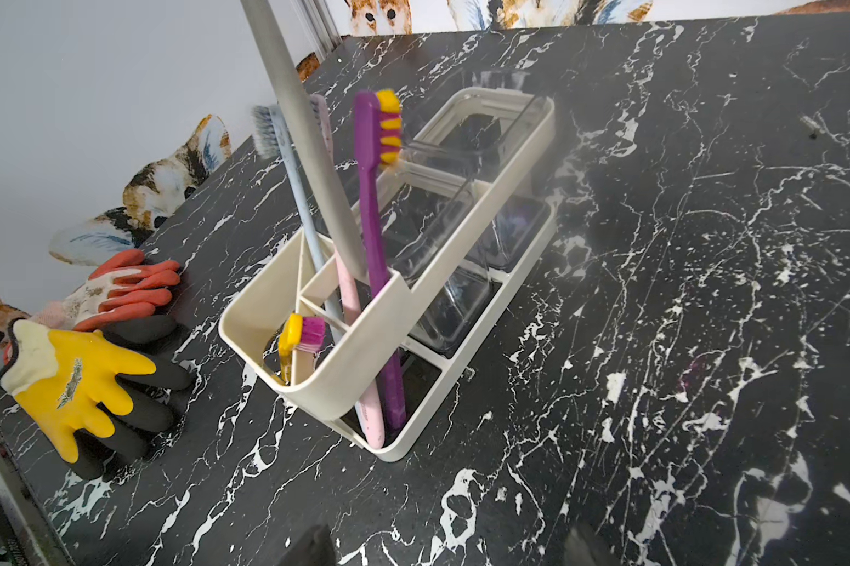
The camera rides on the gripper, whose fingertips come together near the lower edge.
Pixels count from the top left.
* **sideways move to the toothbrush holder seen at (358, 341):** Left 4.4 cm.
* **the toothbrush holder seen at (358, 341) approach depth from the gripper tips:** 9.3 cm.
